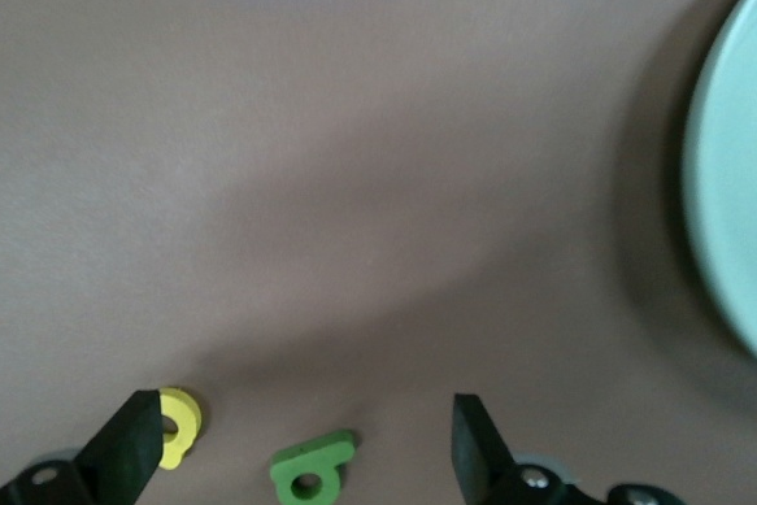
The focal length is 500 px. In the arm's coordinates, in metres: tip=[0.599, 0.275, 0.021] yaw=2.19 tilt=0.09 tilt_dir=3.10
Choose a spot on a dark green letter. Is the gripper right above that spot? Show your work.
Dark green letter: pixel (312, 468)
Spot straight below the gripper: (311, 376)
Gap right in the picture ≈ 0.000 m
Gap up in the picture ≈ -0.033 m
Picture right, in the arm's axes = (cos(yaw), sin(yaw)) = (cos(2.19), sin(2.19)) = (-0.580, 0.814)
Picture up, in the arm's axes = (-sin(yaw), cos(yaw)) = (-0.814, -0.580)
Move = gap right × picture right + gap up × picture up = 0.000 × (-0.580, 0.814) + (-0.033) × (-0.814, -0.580) = (0.027, 0.019) m
Goal = tip + move = (0.599, 0.275) + (0.027, 0.019) = (0.626, 0.294) m
Length of the move = √(0.027² + 0.019²) = 0.033 m
Lined up (within 0.02 m)? 0.033 ≥ 0.02, so no
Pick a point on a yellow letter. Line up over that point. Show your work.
Yellow letter: pixel (182, 423)
Spot straight below the gripper: (311, 376)
Gap right in the picture ≈ -0.048 m
Gap up in the picture ≈ -0.014 m
Picture right, in the arm's axes = (cos(yaw), sin(yaw)) = (cos(2.19), sin(2.19)) = (-0.580, 0.814)
Picture up, in the arm's axes = (-sin(yaw), cos(yaw)) = (-0.814, -0.580)
Move = gap right × picture right + gap up × picture up = -0.048 × (-0.580, 0.814) + (-0.014) × (-0.814, -0.580) = (0.039, -0.031) m
Goal = tip + move = (0.599, 0.275) + (0.039, -0.031) = (0.638, 0.244) m
Length of the move = √(0.039² + (-0.031)²) = 0.050 m
Lined up to begin with (within 0.02 m)? 0.050 ≥ 0.02, so no
